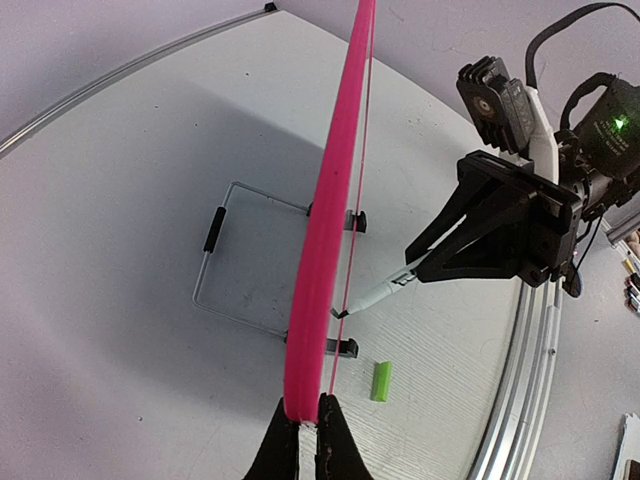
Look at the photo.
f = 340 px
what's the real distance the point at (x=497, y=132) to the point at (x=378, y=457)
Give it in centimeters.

roughly 30.8 cm

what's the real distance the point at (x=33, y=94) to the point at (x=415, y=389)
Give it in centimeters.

roughly 64.6 cm

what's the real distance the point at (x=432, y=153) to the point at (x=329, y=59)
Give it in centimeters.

roughly 28.3 cm

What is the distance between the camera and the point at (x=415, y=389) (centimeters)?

Approximately 33.5 cm.

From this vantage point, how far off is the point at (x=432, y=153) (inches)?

21.9 in or so.

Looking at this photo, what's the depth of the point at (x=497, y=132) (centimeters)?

Close to 17.7 cm.

